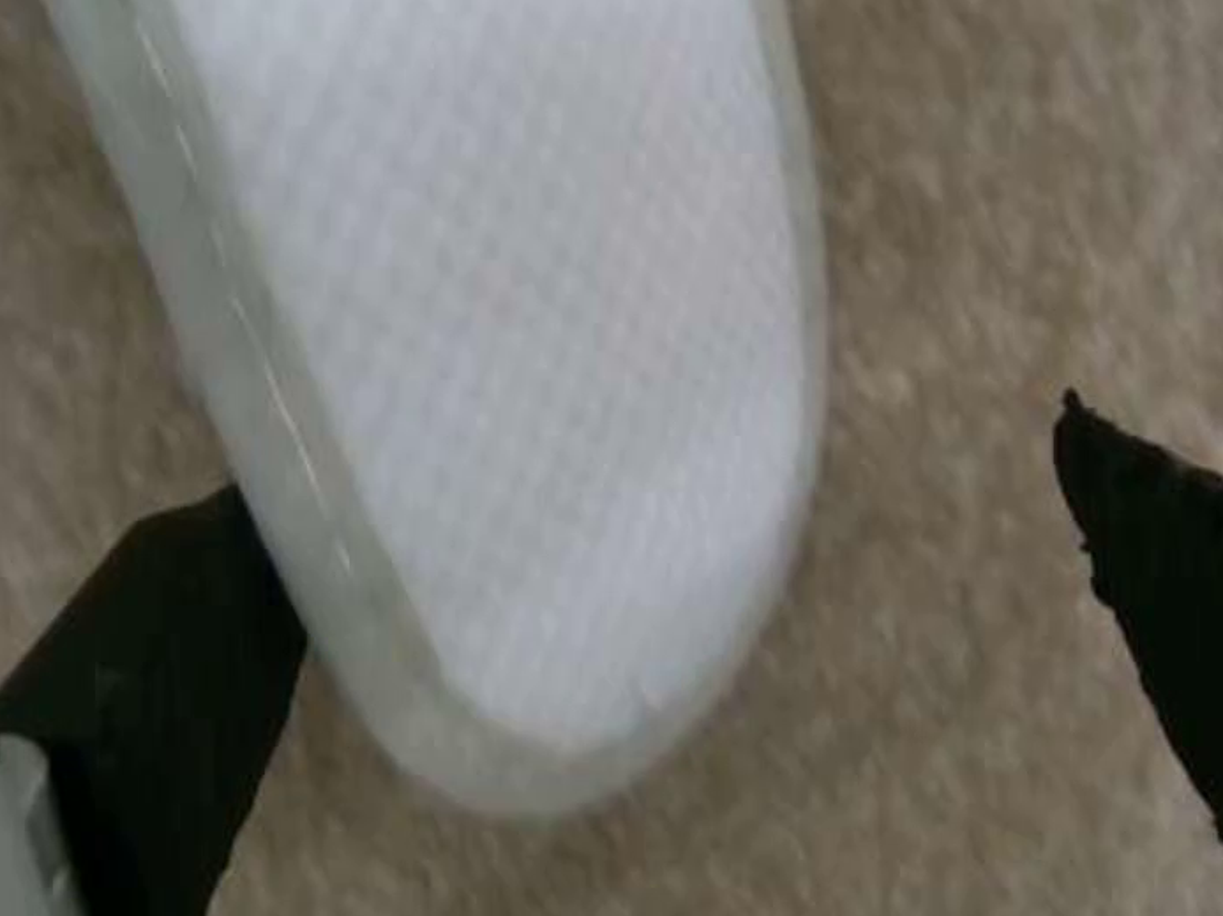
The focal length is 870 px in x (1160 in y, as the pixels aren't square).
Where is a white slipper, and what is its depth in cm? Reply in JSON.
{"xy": [443, 82], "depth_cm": 9.7}
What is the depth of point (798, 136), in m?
0.13
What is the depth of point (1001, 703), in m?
0.16
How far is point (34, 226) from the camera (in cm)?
10.4
